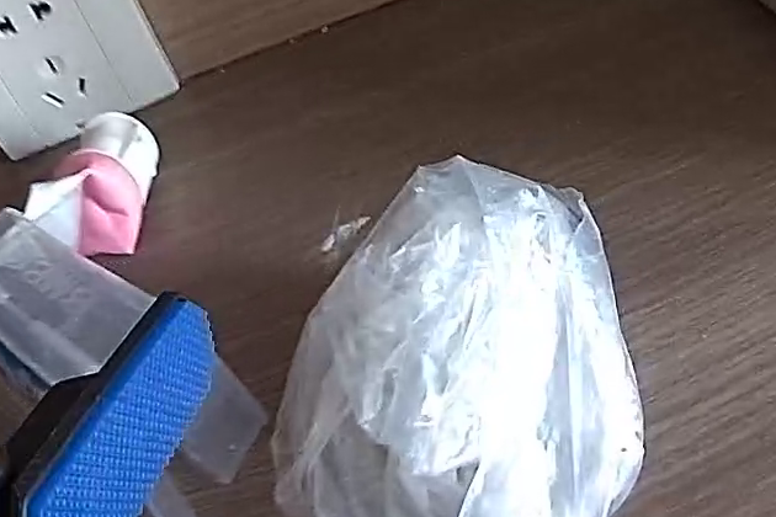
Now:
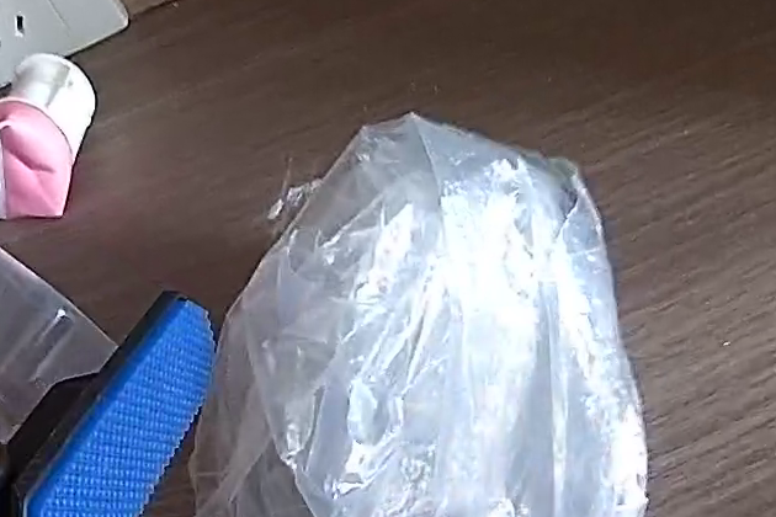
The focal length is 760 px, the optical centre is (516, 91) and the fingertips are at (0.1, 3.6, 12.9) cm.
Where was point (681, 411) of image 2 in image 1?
[671, 389]
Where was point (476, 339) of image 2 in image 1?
[511, 323]
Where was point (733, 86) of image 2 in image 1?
[711, 130]
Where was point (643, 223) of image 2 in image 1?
[637, 243]
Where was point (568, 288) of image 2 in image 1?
[578, 282]
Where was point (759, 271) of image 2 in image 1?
[731, 278]
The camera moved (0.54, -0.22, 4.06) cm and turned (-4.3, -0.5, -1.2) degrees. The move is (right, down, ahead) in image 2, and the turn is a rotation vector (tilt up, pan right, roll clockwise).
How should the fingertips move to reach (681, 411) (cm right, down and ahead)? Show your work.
Match in image 1: (671, 389)
Lens distortion: large, but it has little effect on this depth
With the camera's turn undone = (671, 389) rotated by (4.3, 0.5, 1.2) degrees = (668, 329)
Parallax in y = 329 - 411 = -82 px
Pixels from centre = 329 - 91 = 238 px
Depth = (focal length · move down - pixels from centre · move ahead) / parallax = (760 · (-0.22) - 238 · 4.06) / (-82) = (-167.2 - 966.28) / (-82) = -1133.48 / (-82) = 13.8 cm
Right of the camera ≈ 3.3 cm
Down from the camera ≈ 6.3 cm
Offset = (right, down, depth) - fingertips = (3.3, 6.3, 13.8) - (0.1, 3.6, 12.9) = (3.2, 2.7, 0.9) cm
Between the fingers? no
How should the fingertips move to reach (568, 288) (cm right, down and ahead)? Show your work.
Match in image 1: (578, 282)
Lens distortion: small
With the camera's turn undone = (578, 282) rotated by (4.3, 0.5, 1.2) degrees = (580, 224)
Parallax in y = 224 - 288 = -64 px
Pixels from centre = 224 - 91 = 133 px
Depth = (focal length · move down - pixels from centre · move ahead) / parallax = (760 · (-0.22) - 133 · 4.06) / (-64) = (-167.2 - 539.98) / (-64) = -707.18 / (-64) = 11.0 cm
Right of the camera = (x - centre x) · depth / focal length = (568 - 516) · 11.0 / 760 = 0.8 cm
Down from the camera = (y - centre y) · depth / focal length = (288 - 91) · 11.0 / 760 = 2.9 cm
Offset = (right, down, depth) - fingertips = (0.8, 2.9, 11.0) - (0.1, 3.6, 12.9) = (0.7, -0.7, -1.9) cm
Between the fingers? maybe
